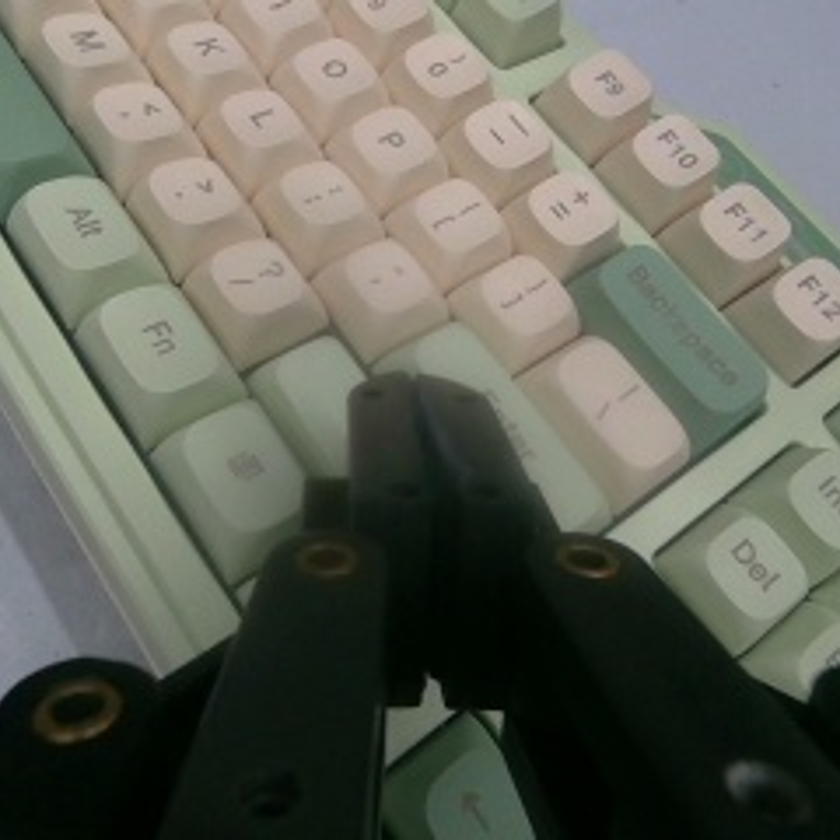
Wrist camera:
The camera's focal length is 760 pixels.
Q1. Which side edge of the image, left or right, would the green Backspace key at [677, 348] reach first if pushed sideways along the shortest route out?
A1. right

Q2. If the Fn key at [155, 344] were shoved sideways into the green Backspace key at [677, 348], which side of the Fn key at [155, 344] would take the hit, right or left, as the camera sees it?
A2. right

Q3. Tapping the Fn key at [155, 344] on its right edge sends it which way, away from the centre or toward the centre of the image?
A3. away from the centre

